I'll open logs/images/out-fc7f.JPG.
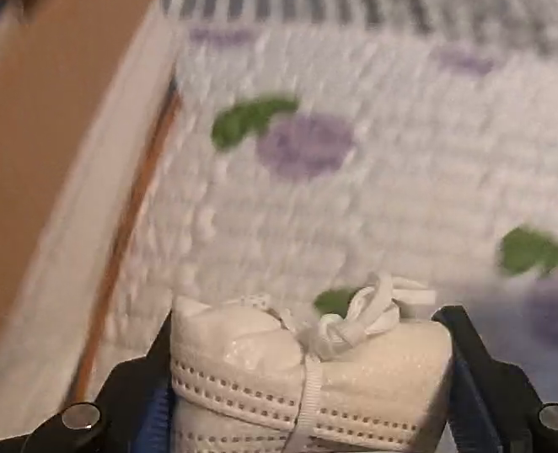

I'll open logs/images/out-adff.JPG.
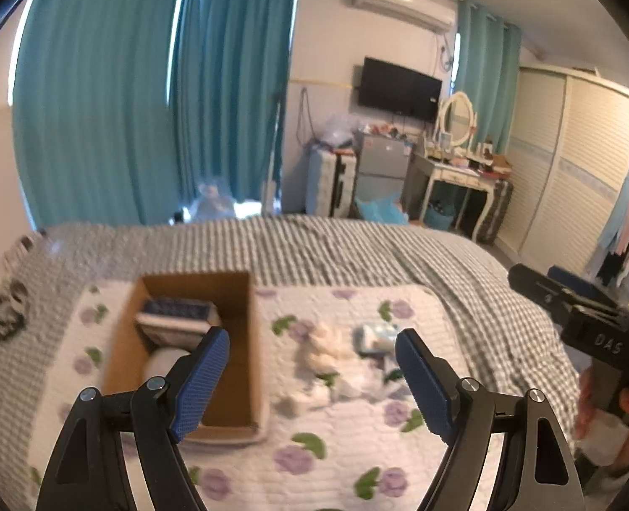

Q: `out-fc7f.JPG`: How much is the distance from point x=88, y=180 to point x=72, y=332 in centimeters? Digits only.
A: 5.0
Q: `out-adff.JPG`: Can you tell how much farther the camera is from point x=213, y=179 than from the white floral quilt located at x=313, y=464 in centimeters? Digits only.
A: 174.4
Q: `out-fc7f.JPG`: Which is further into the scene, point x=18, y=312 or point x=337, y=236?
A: point x=337, y=236
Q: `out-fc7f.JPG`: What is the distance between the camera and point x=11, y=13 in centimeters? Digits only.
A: 18.8
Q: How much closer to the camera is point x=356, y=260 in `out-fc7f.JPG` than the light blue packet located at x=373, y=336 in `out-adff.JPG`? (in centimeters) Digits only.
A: 19.0
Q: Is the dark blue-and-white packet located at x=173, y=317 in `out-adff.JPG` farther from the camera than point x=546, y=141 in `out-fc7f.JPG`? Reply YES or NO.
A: YES
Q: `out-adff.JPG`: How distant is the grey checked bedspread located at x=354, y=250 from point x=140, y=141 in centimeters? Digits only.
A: 151.1
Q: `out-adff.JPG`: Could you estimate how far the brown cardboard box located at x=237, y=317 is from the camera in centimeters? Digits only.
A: 40.1
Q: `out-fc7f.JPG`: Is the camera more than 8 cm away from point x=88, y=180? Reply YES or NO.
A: YES
